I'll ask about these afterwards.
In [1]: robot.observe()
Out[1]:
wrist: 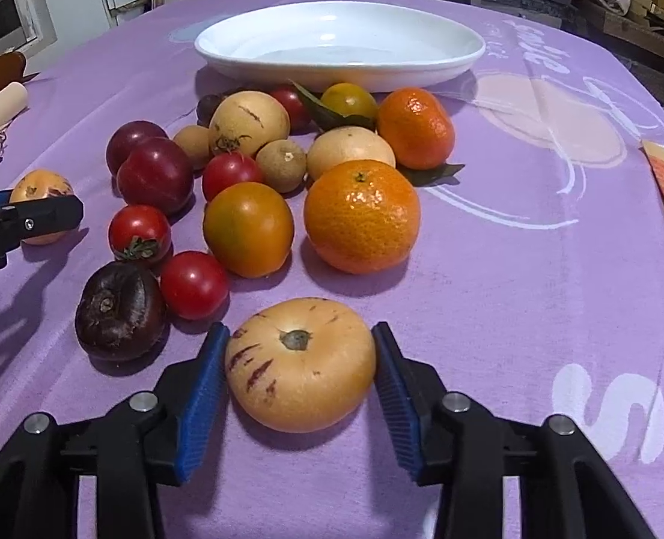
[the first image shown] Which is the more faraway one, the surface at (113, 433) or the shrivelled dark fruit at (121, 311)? The shrivelled dark fruit at (121, 311)
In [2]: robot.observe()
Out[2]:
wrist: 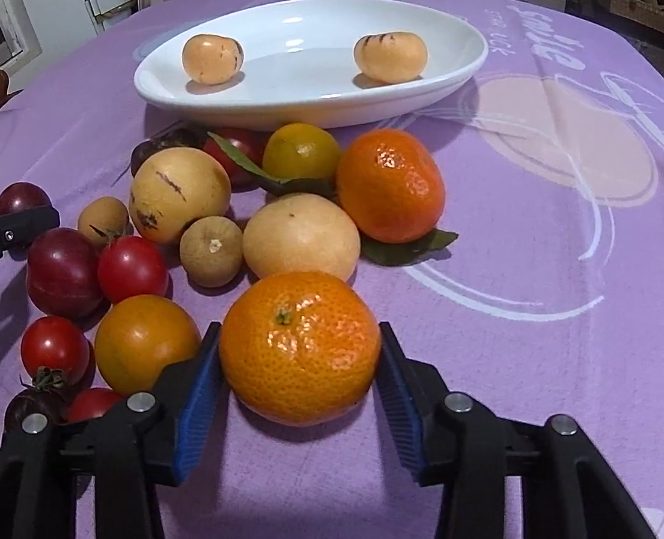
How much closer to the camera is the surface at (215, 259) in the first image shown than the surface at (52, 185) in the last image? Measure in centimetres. 6.1 centimeters
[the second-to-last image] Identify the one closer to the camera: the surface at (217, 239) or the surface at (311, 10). The surface at (217, 239)
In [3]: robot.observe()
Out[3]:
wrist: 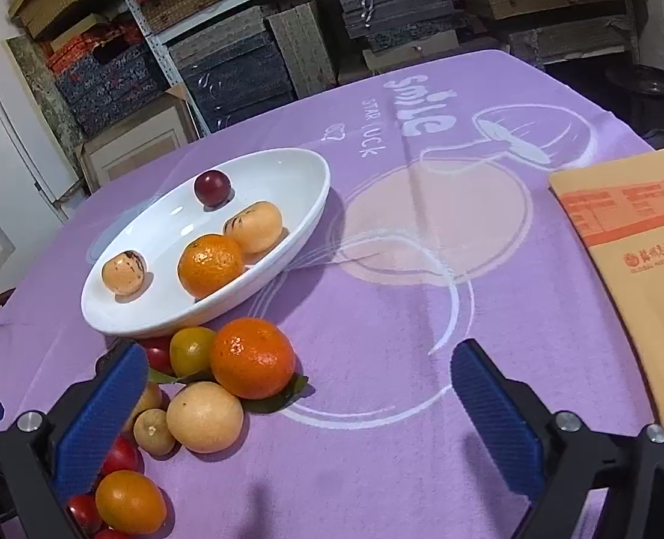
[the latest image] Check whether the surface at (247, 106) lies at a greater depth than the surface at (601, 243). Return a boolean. True
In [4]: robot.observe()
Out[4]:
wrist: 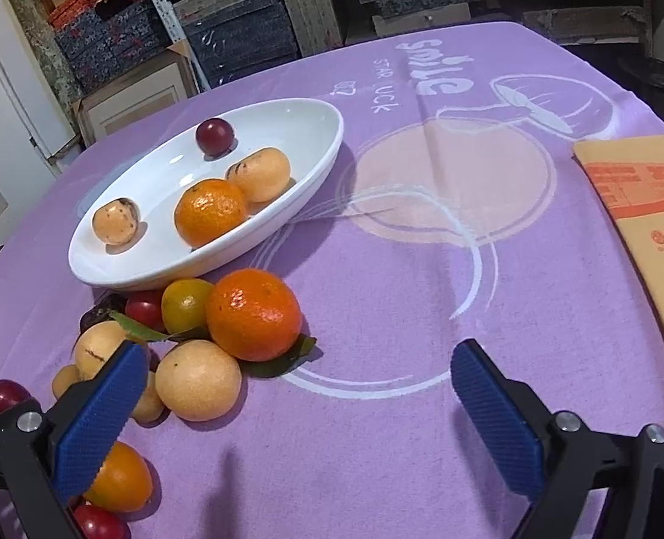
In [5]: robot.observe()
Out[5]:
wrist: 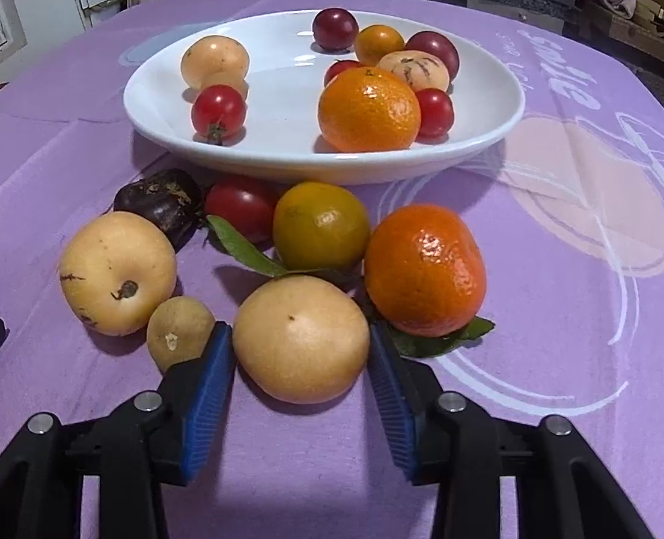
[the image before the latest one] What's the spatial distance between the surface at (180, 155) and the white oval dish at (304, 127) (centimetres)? About 15.0 centimeters
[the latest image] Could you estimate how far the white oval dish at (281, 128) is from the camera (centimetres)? About 19.8 centimeters
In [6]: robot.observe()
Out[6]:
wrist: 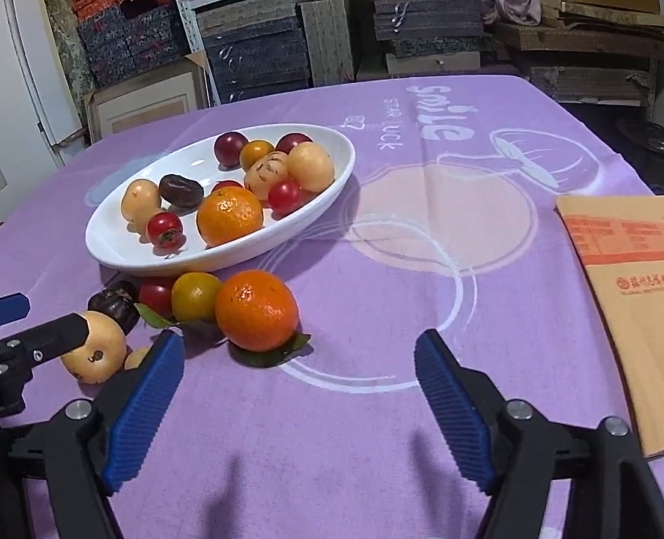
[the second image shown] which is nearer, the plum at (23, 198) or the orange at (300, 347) The orange
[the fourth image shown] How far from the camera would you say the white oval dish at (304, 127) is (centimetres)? About 31.6 centimeters
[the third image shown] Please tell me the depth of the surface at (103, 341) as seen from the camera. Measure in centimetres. About 29.5 centimeters
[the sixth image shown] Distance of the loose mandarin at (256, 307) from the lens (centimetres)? About 18.8 centimeters
